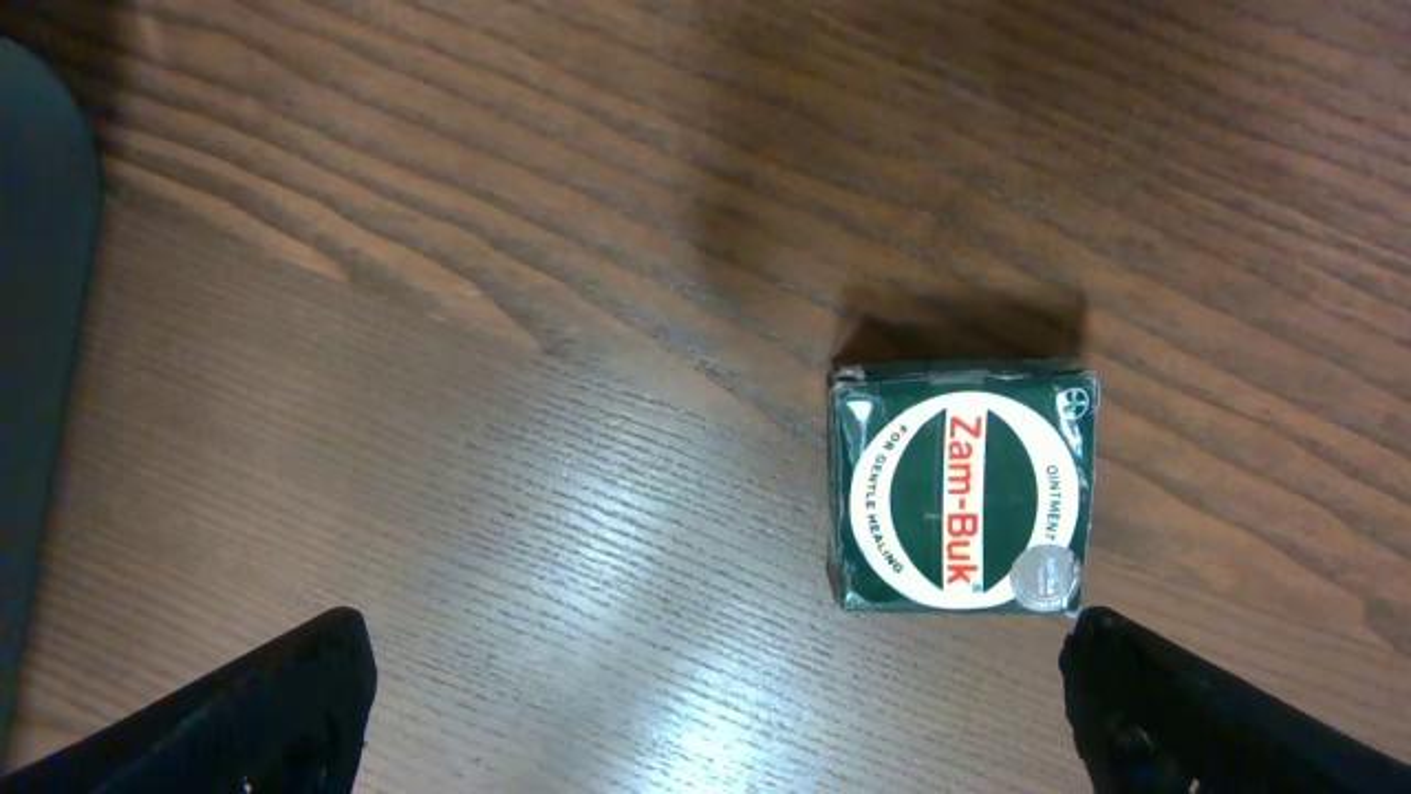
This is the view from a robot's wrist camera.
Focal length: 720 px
1. Does the teal packet measure less than 91 mm from side to side?
(A) Yes
(B) No
A
2. What depth does the camera see the teal packet at?
(A) 360 mm
(B) 41 mm
(C) 174 mm
(D) 84 mm
C
